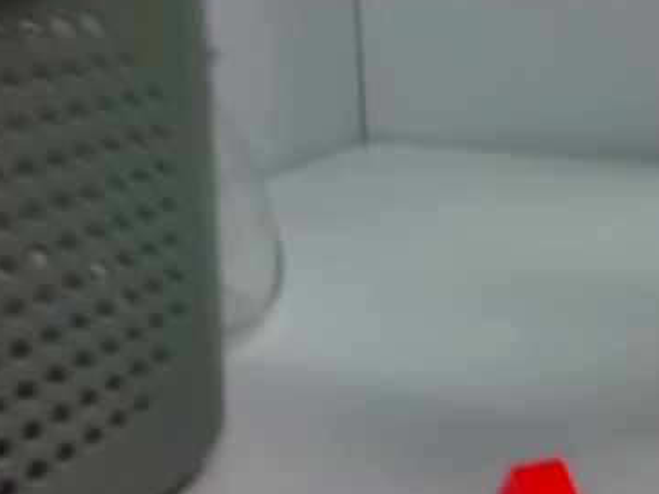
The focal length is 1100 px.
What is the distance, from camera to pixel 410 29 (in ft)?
2.782

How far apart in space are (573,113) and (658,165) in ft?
0.271

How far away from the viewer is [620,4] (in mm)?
767

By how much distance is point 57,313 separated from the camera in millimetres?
277

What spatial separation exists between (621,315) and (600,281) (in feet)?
0.162

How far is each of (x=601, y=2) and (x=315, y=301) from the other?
15.15 inches

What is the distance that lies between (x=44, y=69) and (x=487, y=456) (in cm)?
18.4

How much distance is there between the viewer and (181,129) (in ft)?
1.031

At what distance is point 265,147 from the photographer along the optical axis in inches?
30.84

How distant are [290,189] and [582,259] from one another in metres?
0.248

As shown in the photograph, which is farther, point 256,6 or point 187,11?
point 256,6

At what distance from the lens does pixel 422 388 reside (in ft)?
1.343

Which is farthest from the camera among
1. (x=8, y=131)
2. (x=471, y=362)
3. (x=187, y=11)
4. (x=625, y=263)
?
(x=625, y=263)

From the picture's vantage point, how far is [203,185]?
326mm

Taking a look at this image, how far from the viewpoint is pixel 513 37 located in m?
0.811

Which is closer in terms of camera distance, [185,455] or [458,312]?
[185,455]

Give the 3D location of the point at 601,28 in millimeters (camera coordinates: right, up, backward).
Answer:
(195, 158, -778)

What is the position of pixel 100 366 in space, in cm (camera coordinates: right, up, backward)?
(-5.9, -3.1, -29.3)

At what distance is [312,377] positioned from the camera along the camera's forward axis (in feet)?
1.401

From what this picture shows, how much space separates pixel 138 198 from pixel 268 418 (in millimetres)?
122

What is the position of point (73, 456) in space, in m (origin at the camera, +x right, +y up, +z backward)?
(-0.064, -0.053, -0.287)

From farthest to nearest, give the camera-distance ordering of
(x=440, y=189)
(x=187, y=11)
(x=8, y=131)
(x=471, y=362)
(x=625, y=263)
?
1. (x=440, y=189)
2. (x=625, y=263)
3. (x=471, y=362)
4. (x=187, y=11)
5. (x=8, y=131)

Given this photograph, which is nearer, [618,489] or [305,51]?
[618,489]
